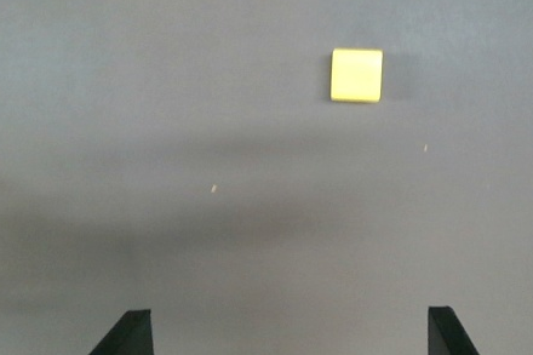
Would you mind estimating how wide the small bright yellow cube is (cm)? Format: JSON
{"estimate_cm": 5.0}

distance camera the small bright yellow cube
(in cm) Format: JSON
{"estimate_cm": 48.9}

